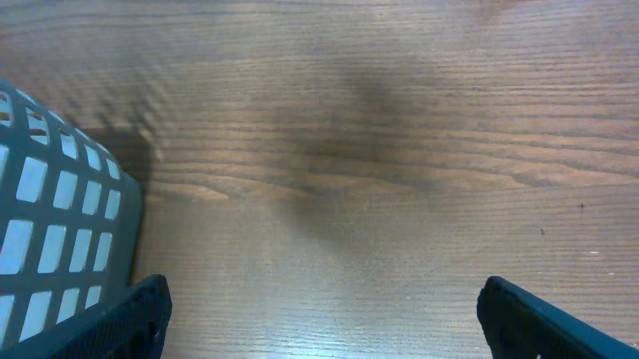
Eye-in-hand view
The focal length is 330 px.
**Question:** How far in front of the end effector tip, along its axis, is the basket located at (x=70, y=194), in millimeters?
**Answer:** 97mm

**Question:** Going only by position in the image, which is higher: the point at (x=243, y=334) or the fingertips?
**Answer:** the fingertips

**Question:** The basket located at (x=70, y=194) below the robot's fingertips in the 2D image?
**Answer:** no

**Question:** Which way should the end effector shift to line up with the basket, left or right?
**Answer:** left

